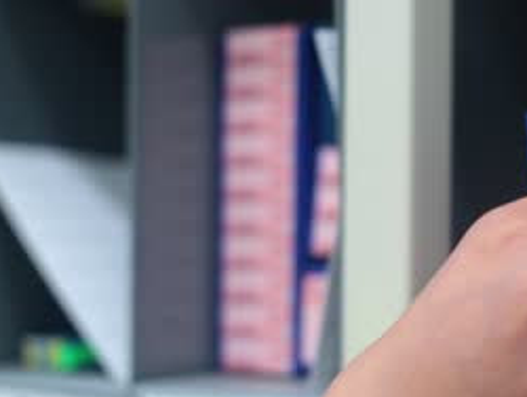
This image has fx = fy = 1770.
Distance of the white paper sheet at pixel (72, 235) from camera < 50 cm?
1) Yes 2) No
2
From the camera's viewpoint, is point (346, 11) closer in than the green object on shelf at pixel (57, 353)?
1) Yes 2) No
1
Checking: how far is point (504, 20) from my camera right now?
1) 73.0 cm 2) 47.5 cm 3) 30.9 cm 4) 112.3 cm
1
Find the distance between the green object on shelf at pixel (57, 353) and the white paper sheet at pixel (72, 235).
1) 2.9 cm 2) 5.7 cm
2
